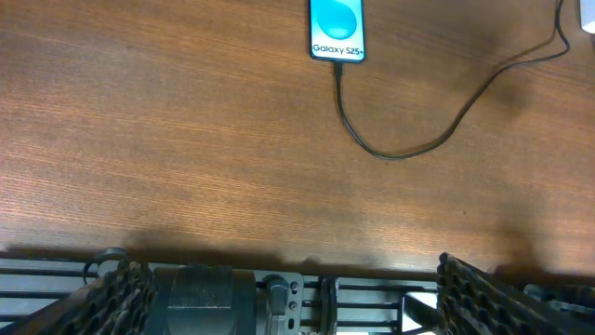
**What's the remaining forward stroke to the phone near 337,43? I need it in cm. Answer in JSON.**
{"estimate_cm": 35.6}

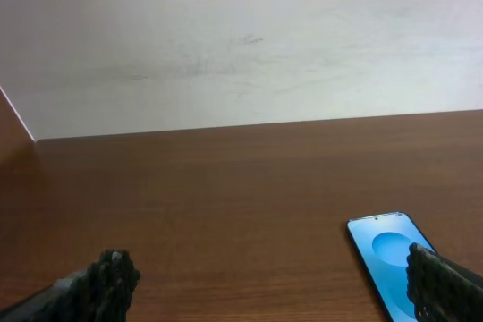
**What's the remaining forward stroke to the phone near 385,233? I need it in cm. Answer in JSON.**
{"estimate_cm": 18.5}

